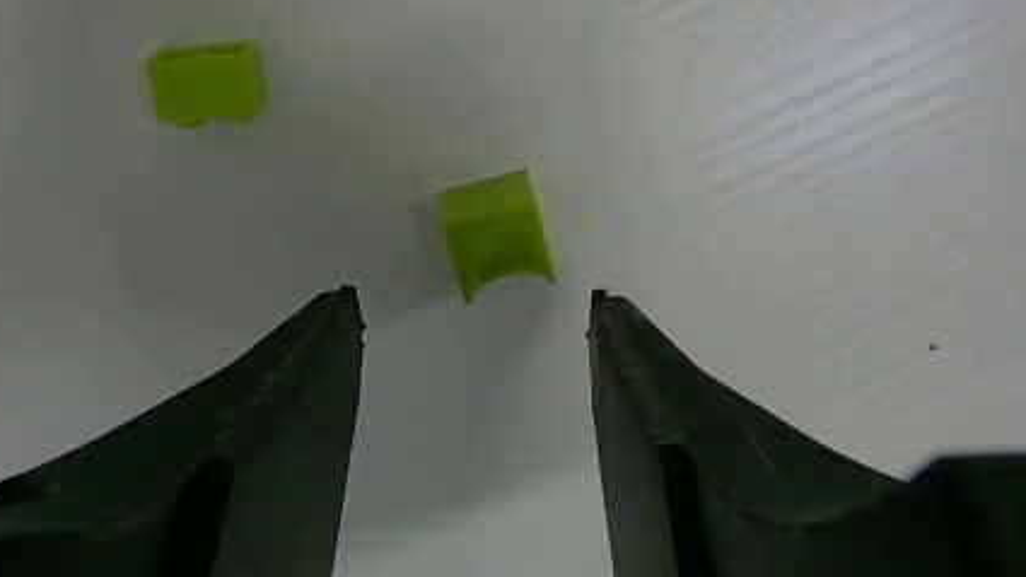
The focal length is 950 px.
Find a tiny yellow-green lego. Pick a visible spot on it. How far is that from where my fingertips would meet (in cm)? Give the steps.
Where the fingertips would meet: at (470, 312), depth ≈ 14.9 cm
Tiny yellow-green lego: at (491, 218), depth ≈ 15.6 cm
Forward = object depth - fingertip depth = 15.6 - 14.9 = 0.7 cm
Right of the fingertips ≈ 0.3 cm
Down from the fingertips ≈ -1.5 cm
Straight-line distance = √(forward² + right² + down²) = √(0.7² + 0.3² + (-1.5)²) = 1.7 cm
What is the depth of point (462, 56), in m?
0.152
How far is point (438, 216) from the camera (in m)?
0.163
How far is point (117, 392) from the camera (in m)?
0.173
